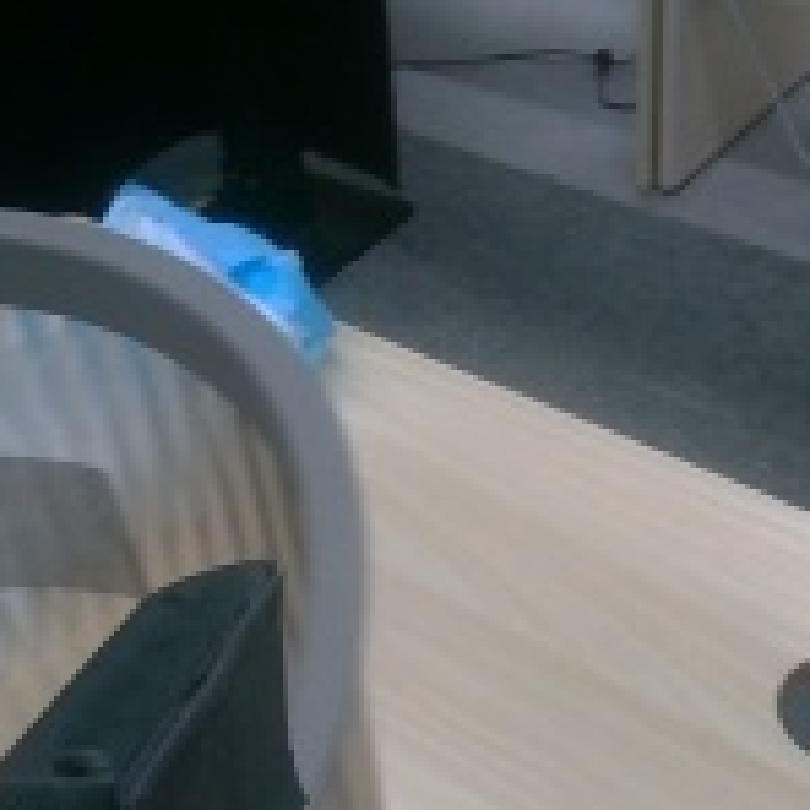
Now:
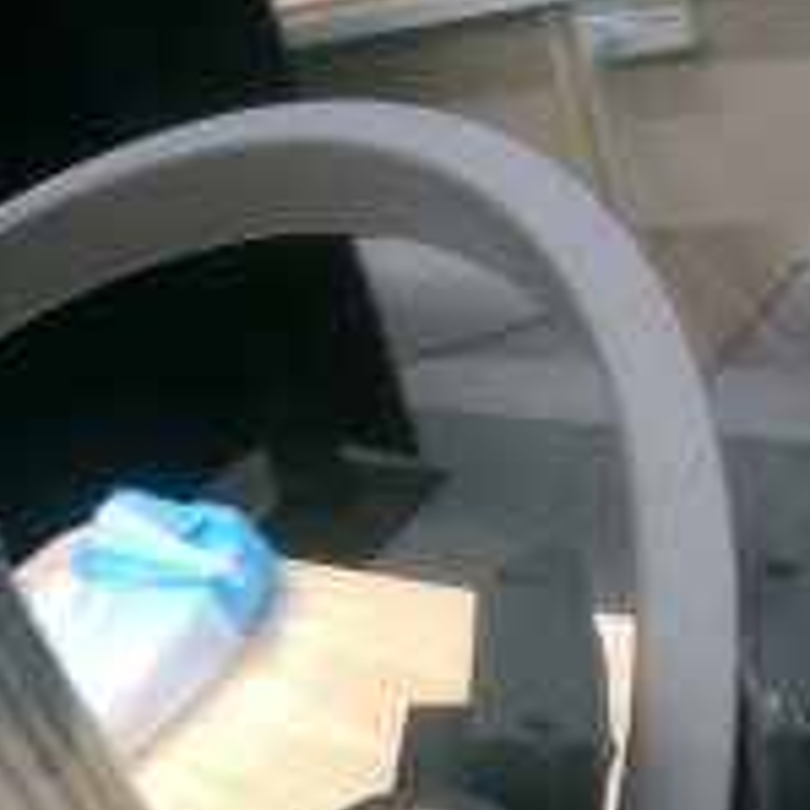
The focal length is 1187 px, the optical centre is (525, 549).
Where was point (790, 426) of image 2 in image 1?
[788, 241]
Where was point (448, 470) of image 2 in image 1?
[415, 204]
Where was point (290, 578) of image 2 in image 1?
[343, 348]
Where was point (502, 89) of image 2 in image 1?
out of view
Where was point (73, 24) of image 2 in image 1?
out of view
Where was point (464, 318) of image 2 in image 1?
[450, 31]
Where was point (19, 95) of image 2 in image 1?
out of view
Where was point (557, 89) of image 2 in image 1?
out of view
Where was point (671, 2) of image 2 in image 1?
out of view
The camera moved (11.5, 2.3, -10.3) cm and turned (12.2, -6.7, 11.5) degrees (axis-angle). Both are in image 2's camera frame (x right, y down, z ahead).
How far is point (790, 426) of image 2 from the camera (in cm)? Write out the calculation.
Match in image 1: (788, 241)
Lens distortion: small
Corrected for the turn = (788, 241) rotated by (-12.2, 6.7, -11.5) degrees = (883, 435)
Shift in x = 883 − 790 = 93 px
Pixels from centre = 883 − 525 = 358 px
Depth = (focal length × move right − pixels from centre × move ahead) / shift = (1187 × 11.5 − 358 × (-10.3)) / 93 = (13650.5 − (-3687.4)) / 93 = 17337.9 / 93 = 186.4 cm
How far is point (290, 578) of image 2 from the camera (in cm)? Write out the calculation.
Match in image 1: (343, 348)
Lens distortion: small
Corrected for the turn = (343, 348) rotated by (-12.2, 6.7, -11.5) degrees = (474, 628)
Shift in x = 474 − 290 = 184 px
Pixels from centre = 474 − 525 = -51 px
Depth = (focal length × move right − pixels from centre × move ahead) / shift = (1187 × 11.5 − (-51) × (-10.3)) / 184 = (13650.5 − 525.3) / 184 = 13125.2 / 184 = 71.3 cm
